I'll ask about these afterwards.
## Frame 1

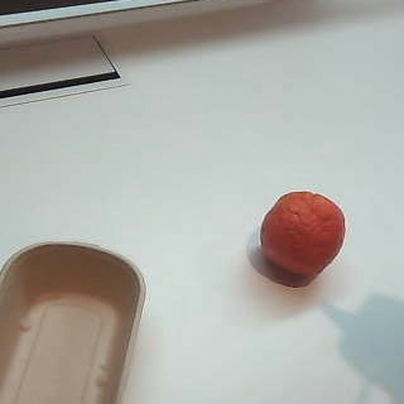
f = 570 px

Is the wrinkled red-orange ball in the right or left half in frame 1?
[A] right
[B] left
[A] right
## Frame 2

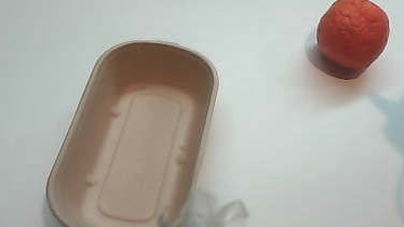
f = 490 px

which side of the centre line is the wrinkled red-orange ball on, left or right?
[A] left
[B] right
[B] right
